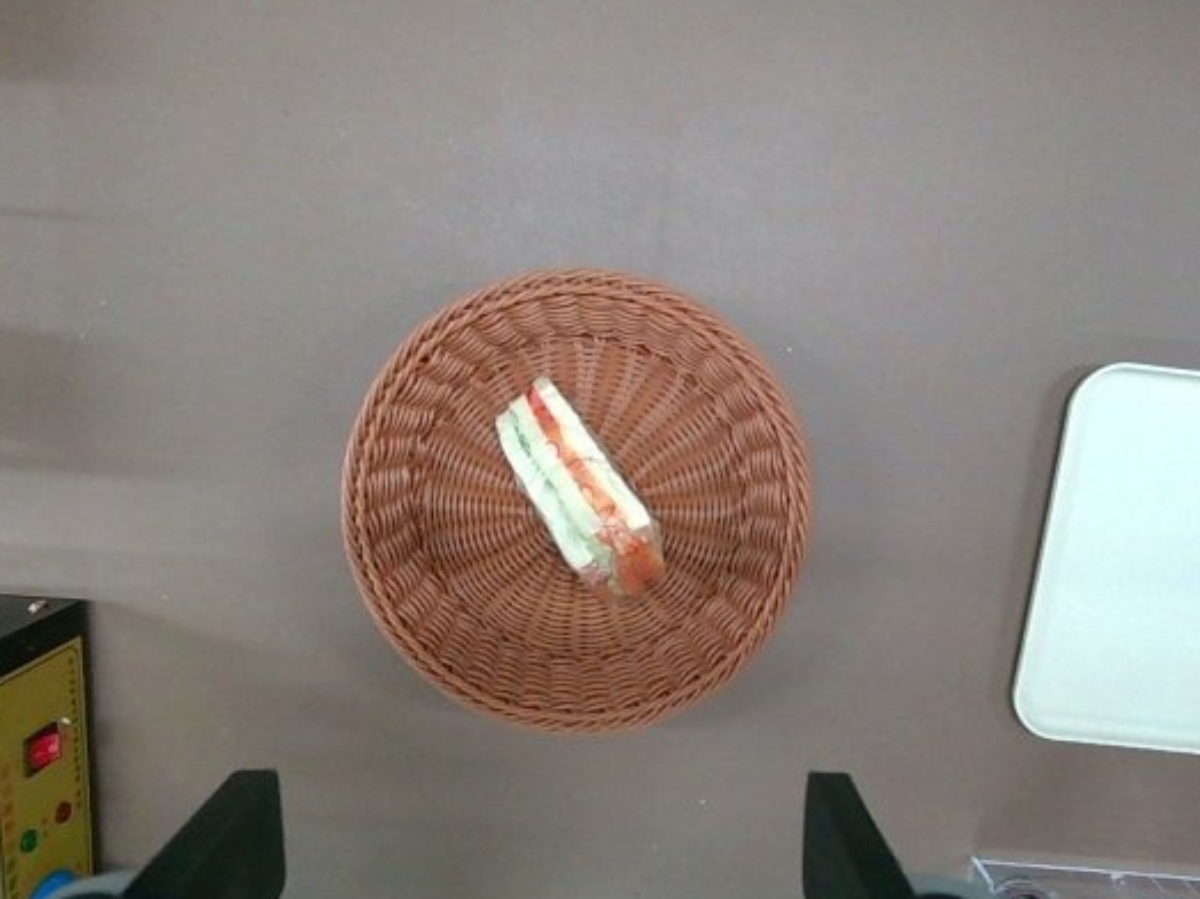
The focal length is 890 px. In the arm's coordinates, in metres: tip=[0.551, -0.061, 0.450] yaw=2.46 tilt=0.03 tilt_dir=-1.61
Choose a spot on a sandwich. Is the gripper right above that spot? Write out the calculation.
Sandwich: pixel (579, 494)
Where the gripper would land: (603, 512)
Gap right in the image ≈ -0.014 m
Gap up in the image ≈ 0.008 m
Image right, in the arm's axes = (cos(yaw), sin(yaw)) = (cos(2.46), sin(2.46)) = (-0.777, 0.630)
Image up, in the arm's axes = (-sin(yaw), cos(yaw)) = (-0.630, -0.777)
Move = gap right × image right + gap up × image up = -0.014 × (-0.777, 0.630) + 0.008 × (-0.630, -0.777) = (0.006, -0.015) m
Goal = tip + move = (0.551, -0.061) + (0.006, -0.015) = (0.557, -0.076) m
Distance to move = √(0.006² + (-0.015)²) = 0.016 m
Lined up (within 0.02 m)? 0.016 < 0.02, so yes
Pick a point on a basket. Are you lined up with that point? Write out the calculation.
Basket: pixel (407, 592)
Where the gripper would land: (603, 512)
Gap right in the image ≈ -0.133 m
Gap up in the image ≈ -0.066 m
Image right, in the arm's axes = (cos(yaw), sin(yaw)) = (cos(2.46), sin(2.46)) = (-0.777, 0.630)
Image up, in the arm's axes = (-sin(yaw), cos(yaw)) = (-0.630, -0.777)
Move = gap right × image right + gap up × image up = -0.133 × (-0.777, 0.630) + (-0.066) × (-0.630, -0.777) = (0.145, -0.033) m
Goal = tip + move = (0.551, -0.061) + (0.145, -0.033) = (0.696, -0.094) m
Distance to move = √(0.145² + (-0.033)²) = 0.149 m
Lined up (within 0.02 m)? 0.149 ≥ 0.02, so no
